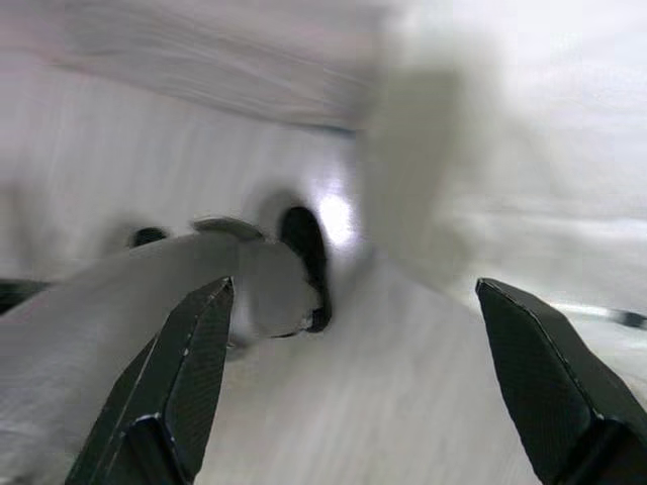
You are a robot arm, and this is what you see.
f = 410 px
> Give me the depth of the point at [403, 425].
Looks like 64.2 cm.
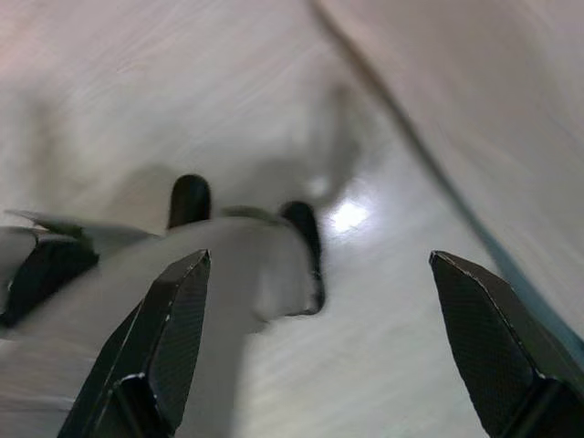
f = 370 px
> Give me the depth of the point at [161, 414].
Looks like 7.6 cm.
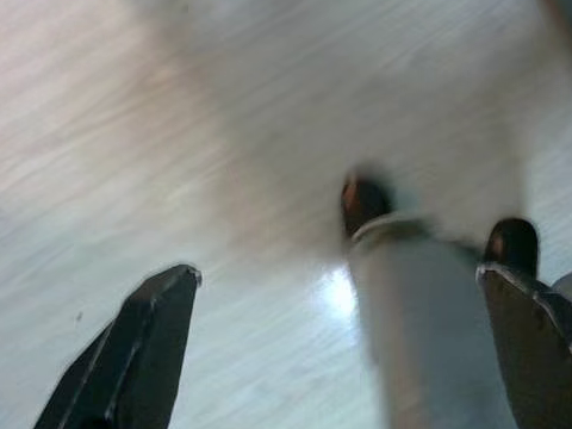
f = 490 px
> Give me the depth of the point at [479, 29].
Looks like 59.7 cm.
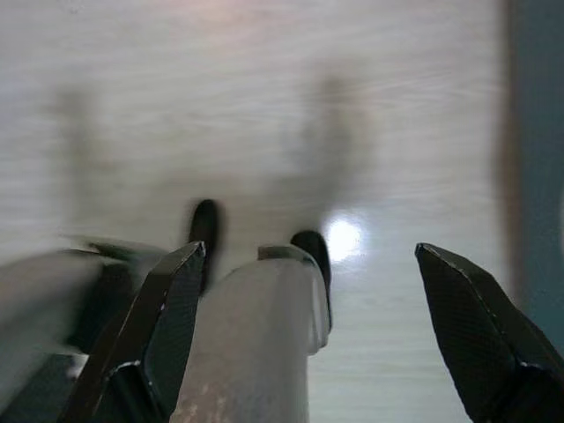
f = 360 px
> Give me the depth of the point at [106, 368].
Looks like 6.6 cm.
